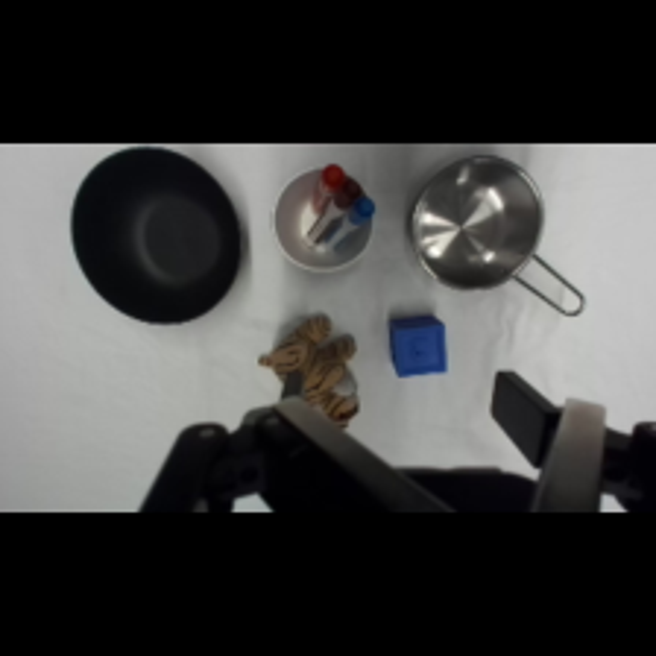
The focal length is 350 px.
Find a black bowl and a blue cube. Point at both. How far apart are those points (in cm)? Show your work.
Black bowl: at (156, 235), depth ≈ 43.1 cm
Blue cube: at (417, 344), depth ≈ 39.8 cm
Difference in the image plane ≈ 33.6 cm
Depth difference = 43.1 - 39.8 = 3.3 cm
Distance = √(difference in the image plane² + depth difference²) = √(33.6² + 3.3²) = 33.8 cm
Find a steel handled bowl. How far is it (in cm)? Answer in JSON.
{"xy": [478, 221], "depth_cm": 41.4}
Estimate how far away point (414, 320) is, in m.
0.43
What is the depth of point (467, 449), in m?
0.49
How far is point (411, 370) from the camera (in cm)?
40.3
